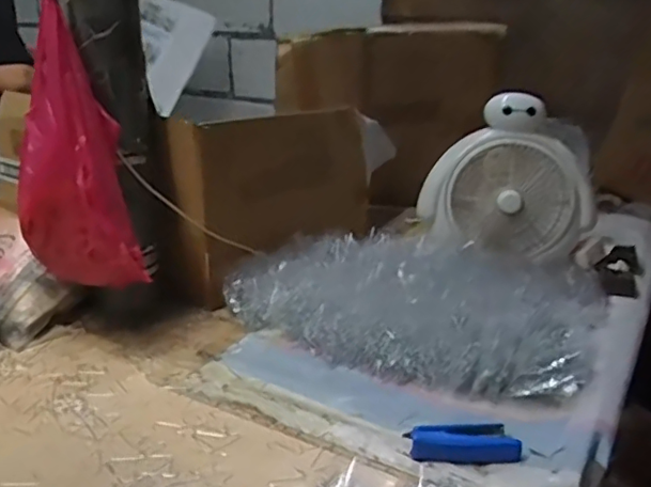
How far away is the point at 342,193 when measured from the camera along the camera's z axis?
1.085m

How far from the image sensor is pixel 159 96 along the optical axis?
184.6 centimetres

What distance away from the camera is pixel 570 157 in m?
0.923

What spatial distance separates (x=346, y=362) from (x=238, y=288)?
18.9cm

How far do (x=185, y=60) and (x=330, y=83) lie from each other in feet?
2.369

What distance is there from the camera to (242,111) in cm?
209.9

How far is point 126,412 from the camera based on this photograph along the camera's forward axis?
0.620 meters

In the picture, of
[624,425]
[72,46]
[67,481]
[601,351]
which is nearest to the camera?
[67,481]

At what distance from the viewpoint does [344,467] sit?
559mm

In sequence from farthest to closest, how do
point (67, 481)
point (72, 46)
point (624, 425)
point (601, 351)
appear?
point (624, 425), point (601, 351), point (72, 46), point (67, 481)

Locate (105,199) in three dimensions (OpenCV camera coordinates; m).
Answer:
(-0.244, -0.049, 0.677)

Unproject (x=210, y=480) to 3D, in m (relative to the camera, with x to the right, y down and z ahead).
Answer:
(-0.101, 0.207, 0.537)

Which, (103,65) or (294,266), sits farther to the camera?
(294,266)

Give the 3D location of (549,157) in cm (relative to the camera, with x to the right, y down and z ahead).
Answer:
(33.1, -12.7, 93.2)

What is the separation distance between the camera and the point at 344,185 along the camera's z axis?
107.7cm

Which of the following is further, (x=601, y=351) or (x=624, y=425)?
(x=624, y=425)

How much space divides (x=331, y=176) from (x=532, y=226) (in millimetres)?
335

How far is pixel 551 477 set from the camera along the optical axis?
0.543 metres

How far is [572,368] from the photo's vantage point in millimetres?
651

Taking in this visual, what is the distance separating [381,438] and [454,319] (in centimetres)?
18.1

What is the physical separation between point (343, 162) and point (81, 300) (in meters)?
0.482

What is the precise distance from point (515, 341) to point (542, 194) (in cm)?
29.7
